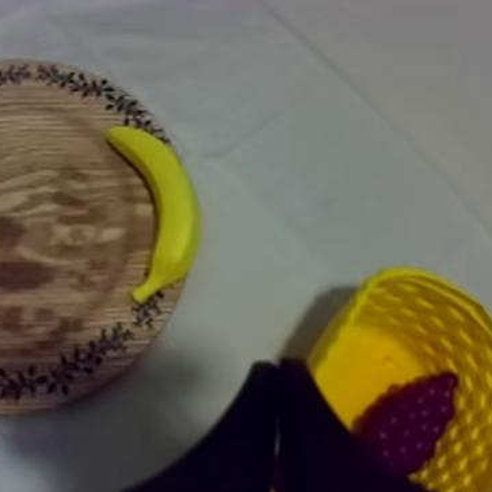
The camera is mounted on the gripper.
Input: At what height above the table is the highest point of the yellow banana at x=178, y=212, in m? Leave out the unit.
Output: 0.044
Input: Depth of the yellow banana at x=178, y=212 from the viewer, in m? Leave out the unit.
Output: 0.386
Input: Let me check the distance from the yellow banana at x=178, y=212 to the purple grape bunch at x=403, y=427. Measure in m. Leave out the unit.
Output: 0.241
